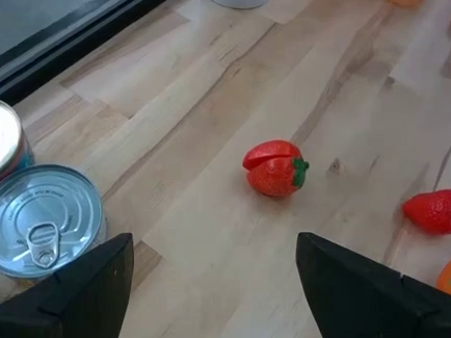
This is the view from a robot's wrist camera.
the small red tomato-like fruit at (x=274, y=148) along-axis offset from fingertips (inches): 6.5
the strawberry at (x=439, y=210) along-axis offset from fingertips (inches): 5.5
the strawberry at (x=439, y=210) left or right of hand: right
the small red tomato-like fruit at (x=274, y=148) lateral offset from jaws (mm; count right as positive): 59
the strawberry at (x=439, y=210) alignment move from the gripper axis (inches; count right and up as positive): 7.3, -2.0
